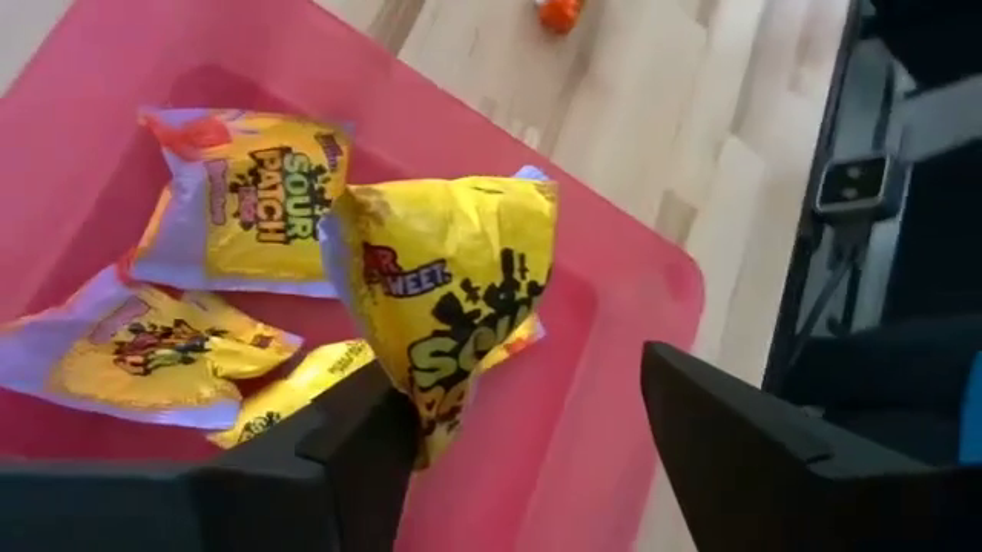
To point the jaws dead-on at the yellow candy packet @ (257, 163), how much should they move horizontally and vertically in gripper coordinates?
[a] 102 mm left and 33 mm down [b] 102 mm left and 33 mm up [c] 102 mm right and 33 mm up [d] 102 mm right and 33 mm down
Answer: [b]
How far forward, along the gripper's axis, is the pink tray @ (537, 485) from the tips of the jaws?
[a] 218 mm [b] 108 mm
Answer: [b]
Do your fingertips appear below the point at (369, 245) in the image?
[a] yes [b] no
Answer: [a]
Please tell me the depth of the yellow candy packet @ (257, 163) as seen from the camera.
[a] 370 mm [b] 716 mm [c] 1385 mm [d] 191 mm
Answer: [d]
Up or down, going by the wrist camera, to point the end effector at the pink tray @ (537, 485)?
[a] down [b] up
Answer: [a]
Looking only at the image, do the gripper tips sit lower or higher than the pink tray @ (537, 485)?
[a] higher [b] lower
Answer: [a]
